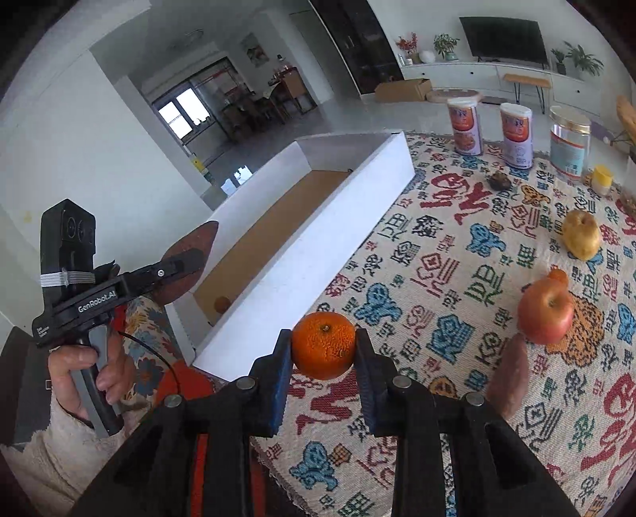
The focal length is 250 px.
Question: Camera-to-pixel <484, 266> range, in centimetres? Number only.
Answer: 26.5

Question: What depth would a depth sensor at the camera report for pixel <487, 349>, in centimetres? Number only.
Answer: 20.9

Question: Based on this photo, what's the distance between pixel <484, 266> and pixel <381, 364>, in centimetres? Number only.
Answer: 25.9

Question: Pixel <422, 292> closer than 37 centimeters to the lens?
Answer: yes

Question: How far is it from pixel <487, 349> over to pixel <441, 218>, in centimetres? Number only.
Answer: 21.2

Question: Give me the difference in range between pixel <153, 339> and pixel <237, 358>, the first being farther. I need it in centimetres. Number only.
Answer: 44.4

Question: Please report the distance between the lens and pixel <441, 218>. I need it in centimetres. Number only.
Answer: 34.1

